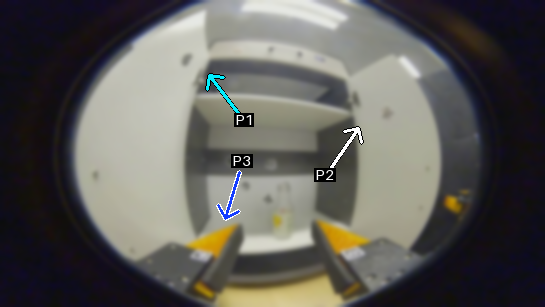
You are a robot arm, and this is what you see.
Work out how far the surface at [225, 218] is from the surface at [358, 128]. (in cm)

About 65.4 cm.

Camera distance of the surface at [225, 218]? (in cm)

About 51.5 cm.

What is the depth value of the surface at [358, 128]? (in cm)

About 37.0 cm.

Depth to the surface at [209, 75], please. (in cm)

About 35.2 cm.

